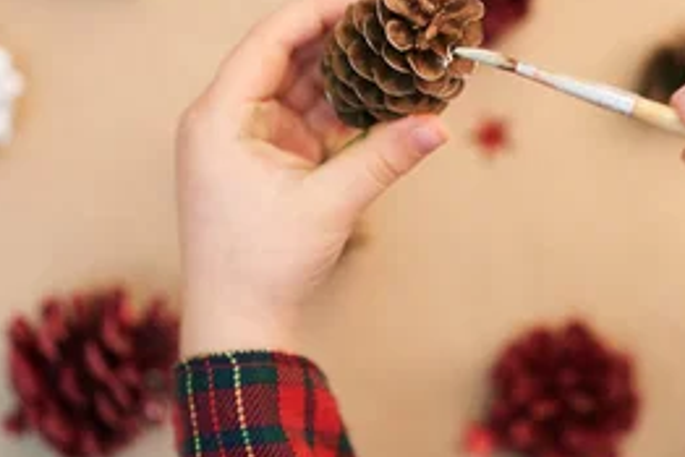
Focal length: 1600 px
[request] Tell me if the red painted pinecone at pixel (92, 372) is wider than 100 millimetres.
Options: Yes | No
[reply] No
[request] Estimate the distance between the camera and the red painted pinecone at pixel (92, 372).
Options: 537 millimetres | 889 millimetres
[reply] 537 millimetres
